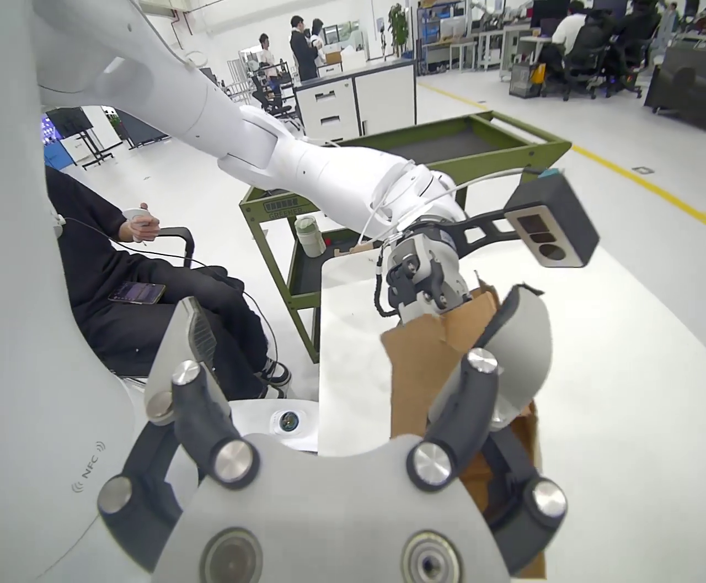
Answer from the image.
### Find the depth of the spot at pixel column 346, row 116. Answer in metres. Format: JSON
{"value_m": 1.633}

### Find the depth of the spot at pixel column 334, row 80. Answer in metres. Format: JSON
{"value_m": 1.501}

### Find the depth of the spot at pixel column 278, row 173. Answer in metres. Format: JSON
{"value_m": 0.387}

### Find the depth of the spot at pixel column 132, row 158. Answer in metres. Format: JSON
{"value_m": 4.601}

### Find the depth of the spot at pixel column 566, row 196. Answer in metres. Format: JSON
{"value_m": 0.149}

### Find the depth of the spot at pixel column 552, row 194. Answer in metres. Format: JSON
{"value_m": 0.147}

